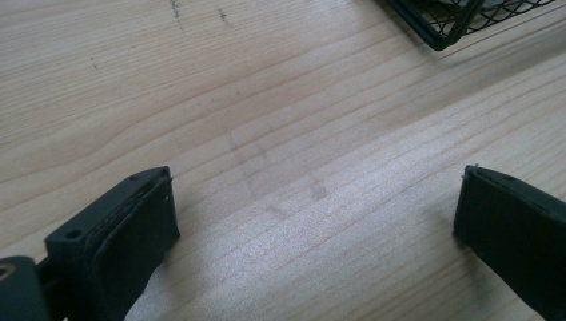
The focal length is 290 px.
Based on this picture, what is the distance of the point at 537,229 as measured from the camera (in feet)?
0.204

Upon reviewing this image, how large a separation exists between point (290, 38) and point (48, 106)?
0.108 meters

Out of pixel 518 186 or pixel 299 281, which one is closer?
pixel 518 186

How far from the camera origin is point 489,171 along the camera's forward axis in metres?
0.077

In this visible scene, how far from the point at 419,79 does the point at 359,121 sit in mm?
36

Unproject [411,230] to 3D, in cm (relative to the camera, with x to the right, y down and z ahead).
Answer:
(4.4, 2.4, 9.6)

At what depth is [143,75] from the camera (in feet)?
0.415

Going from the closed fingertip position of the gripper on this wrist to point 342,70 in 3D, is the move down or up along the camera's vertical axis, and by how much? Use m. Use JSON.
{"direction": "up", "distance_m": 0.046}

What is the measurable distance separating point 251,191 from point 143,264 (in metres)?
0.042

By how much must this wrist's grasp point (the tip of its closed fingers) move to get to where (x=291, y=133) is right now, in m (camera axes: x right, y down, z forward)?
(-0.007, -0.017, 0.001)

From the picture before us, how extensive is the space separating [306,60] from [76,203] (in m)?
0.106

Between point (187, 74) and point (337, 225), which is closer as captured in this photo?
point (337, 225)

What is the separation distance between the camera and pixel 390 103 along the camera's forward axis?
0.390 feet

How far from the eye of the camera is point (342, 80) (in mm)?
124

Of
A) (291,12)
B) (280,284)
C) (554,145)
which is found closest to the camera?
(280,284)

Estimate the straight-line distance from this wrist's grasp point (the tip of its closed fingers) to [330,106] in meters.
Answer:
0.031

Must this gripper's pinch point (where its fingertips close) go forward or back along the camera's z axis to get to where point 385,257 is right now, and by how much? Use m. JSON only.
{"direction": "back", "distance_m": 0.020}

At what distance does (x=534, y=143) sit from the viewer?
0.110m

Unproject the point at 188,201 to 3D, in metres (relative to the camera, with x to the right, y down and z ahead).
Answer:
(-0.033, 0.014, 0.101)

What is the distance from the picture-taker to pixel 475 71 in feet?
0.414

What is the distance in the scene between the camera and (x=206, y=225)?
9.7 centimetres

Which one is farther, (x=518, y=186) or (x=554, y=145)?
(x=554, y=145)

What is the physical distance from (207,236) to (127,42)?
0.102 meters

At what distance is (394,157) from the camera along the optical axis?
108 mm

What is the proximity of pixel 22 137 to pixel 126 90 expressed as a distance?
43 mm

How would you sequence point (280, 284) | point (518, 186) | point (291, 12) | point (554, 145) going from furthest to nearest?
point (291, 12) → point (554, 145) → point (280, 284) → point (518, 186)

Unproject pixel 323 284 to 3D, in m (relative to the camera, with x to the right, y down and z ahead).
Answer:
(0.013, 0.038, 0.089)
